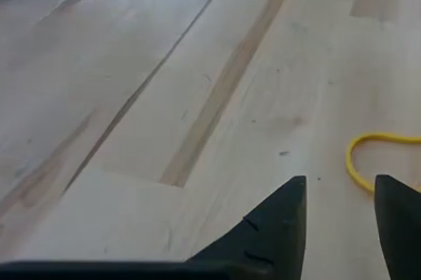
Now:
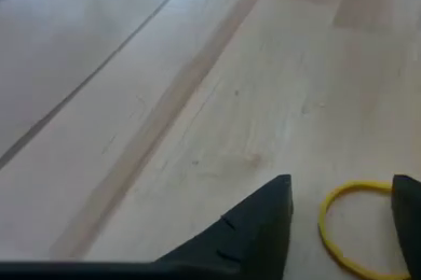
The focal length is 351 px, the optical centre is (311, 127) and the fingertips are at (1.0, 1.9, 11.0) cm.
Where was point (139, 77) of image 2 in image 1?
[202, 58]
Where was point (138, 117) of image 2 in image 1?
[206, 89]
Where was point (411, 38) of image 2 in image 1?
[415, 24]
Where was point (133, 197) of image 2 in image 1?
[213, 142]
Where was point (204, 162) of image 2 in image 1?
[259, 120]
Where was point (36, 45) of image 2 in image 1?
[116, 35]
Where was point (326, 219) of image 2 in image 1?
[351, 158]
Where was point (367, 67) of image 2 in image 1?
[379, 49]
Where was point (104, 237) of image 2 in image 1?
[194, 173]
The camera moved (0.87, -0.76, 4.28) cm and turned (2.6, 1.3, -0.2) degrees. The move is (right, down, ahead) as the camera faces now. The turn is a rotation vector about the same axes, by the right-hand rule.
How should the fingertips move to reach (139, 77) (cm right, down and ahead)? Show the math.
Match in image 1: (202, 58)
Lens distortion: small
With the camera's turn undone = (202, 58) rotated by (-2.6, -1.3, 0.2) degrees = (194, 74)
Disparity in x = 194 - 139 = 55 px
Pixels from centre = 194 - 311 = -117 px
Depth = (focal length · move right - pixels from centre · move ahead) / disparity = (351 · 0.87 - (-117) · 4.28) / 55 = (305.37 - (-500.76)) / 55 = 806.13 / 55 = 14.7 cm
Right of the camera = (x - centre x) · depth / focal length = (139 - 311) · 14.7 / 351 = -7.2 cm
Down from the camera = (y - centre y) · depth / focal length = (77 - 127) · 14.7 / 351 = -2.1 cm
Offset = (right, down, depth) - fingertips = (-7.2, -2.1, 14.7) - (1.0, 1.9, 11.0) = (-8.2, -4.0, 3.7) cm
Between the fingers? no
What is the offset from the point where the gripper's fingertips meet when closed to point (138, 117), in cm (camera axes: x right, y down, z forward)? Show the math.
Match in image 1: (206, 89)
Lens distortion: small
With the camera's turn undone = (206, 89) rotated by (-2.6, -1.3, 0.2) degrees = (198, 104)
Disparity in x = 198 - 138 = 60 px
Pixels from centre = 198 - 311 = -113 px
Depth = (focal length · move right - pixels from centre · move ahead) / disparity = (351 · 0.87 - (-113) · 4.28) / 60 = (305.37 - (-483.64)) / 60 = 789.01 / 60 = 13.2 cm
Right of the camera = (x - centre x) · depth / focal length = (138 - 311) · 13.2 / 351 = -6.5 cm
Down from the camera = (y - centre y) · depth / focal length = (117 - 127) · 13.2 / 351 = -0.4 cm
Offset = (right, down, depth) - fingertips = (-6.5, -0.4, 13.2) - (1.0, 1.9, 11.0) = (-7.5, -2.3, 2.2) cm
Between the fingers? no
